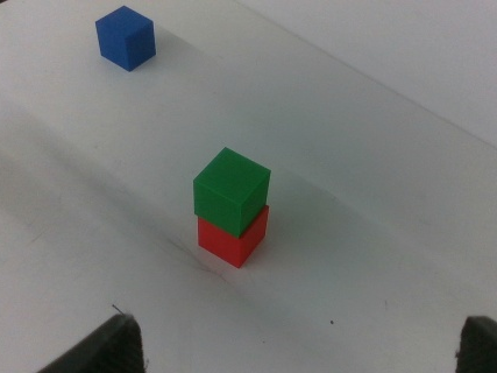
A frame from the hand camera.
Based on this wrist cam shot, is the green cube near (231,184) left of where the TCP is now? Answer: Yes.
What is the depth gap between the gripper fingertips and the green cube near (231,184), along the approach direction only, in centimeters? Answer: ~33.1 cm.
